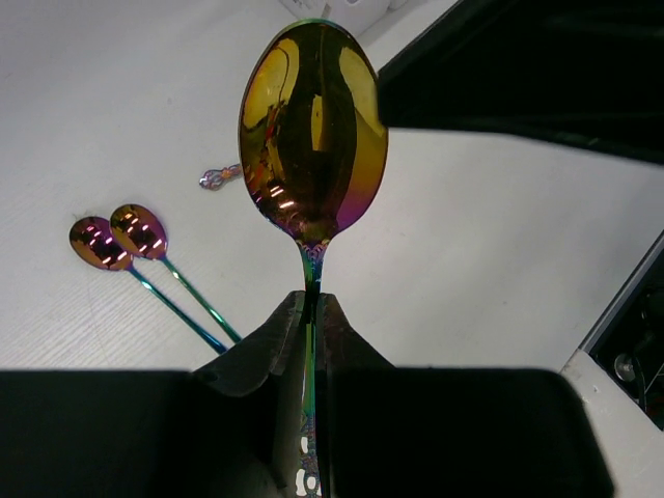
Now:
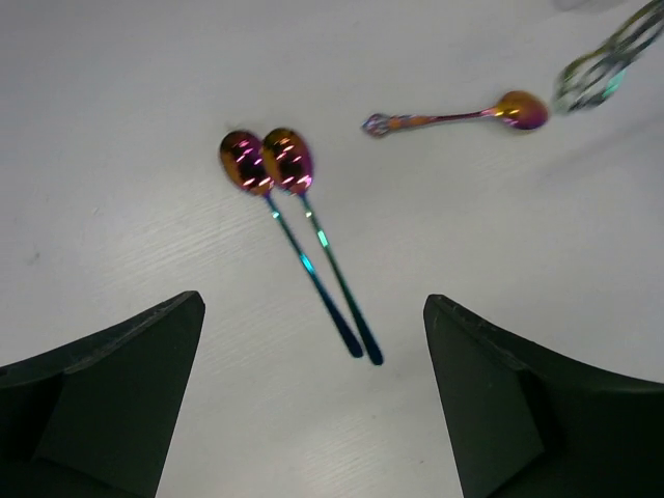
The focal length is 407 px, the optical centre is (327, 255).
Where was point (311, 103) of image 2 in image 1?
[148, 175]
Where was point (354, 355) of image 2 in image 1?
hidden
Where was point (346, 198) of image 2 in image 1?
[203, 248]
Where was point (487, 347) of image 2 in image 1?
on the gripper
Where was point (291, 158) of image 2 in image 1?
[139, 228]
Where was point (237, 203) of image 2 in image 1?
[102, 283]
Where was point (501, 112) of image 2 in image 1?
hidden
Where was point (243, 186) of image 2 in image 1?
[103, 265]
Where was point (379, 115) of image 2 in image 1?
[211, 171]
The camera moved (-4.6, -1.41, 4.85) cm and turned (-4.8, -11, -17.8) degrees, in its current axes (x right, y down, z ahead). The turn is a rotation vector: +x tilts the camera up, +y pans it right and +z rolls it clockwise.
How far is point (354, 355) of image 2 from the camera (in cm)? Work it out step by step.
Match in image 1: hidden, so can't triangulate
Estimated depth: about 33.4 cm
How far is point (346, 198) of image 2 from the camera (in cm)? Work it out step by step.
Match in image 1: (203, 248)
Lens distortion: small
Without the rotation = (203, 248) rotated by (4.8, 11, 17.8) degrees = (296, 190)
Parallax in x = 296 - 346 = -50 px
Pixels from centre = 296 - 327 = -31 px
Depth = (focal length * move right - pixels from centre * move ahead) / parallax = (407 * (-4.6) - (-31) * 4.85) / (-50) = (-1872.2 - (-150.35)) / (-50) = -1721.85 / (-50) = 34.4 cm
